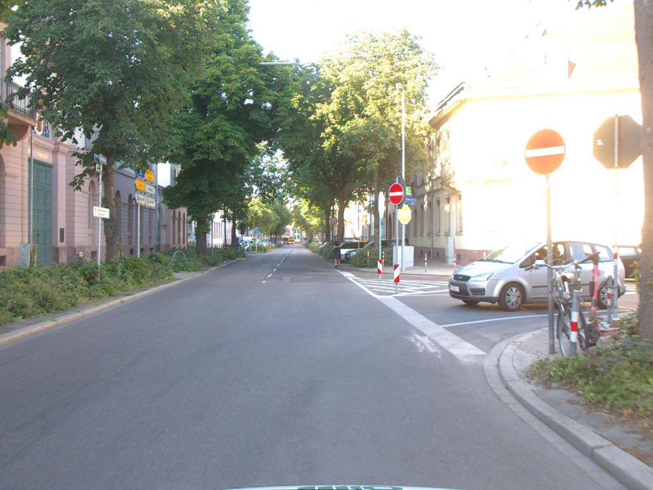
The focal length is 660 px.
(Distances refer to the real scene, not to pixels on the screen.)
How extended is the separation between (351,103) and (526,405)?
95.8 ft

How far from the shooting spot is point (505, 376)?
7.44 metres

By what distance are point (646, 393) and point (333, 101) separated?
30.3 metres

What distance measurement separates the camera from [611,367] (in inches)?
243

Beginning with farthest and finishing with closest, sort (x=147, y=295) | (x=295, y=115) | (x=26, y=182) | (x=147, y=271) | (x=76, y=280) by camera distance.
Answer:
(x=295, y=115) > (x=26, y=182) > (x=147, y=271) > (x=147, y=295) > (x=76, y=280)

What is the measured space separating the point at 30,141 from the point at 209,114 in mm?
12494

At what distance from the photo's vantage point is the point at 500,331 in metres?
10.9

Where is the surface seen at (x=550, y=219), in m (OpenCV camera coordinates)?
(10.96, -1.21, 32.44)

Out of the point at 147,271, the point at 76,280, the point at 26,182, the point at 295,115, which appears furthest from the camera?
the point at 295,115

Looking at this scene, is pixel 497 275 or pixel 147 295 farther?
pixel 147 295

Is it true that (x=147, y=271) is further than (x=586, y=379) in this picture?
Yes

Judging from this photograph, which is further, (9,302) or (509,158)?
(509,158)

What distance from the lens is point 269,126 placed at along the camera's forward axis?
128 ft

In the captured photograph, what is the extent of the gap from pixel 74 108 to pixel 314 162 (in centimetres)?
2698

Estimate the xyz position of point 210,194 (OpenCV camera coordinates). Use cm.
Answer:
(-666, -275, 3757)

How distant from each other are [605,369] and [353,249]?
110 ft

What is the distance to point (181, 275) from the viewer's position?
94.9 feet

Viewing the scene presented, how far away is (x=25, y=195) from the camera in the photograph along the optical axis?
25.9 meters

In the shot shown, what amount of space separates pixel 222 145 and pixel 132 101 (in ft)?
48.8

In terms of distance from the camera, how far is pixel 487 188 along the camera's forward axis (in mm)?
33605

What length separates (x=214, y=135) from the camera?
34062mm

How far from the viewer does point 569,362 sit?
6.84 m

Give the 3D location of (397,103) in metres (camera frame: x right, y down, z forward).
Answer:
(3.65, -6.94, 33.84)
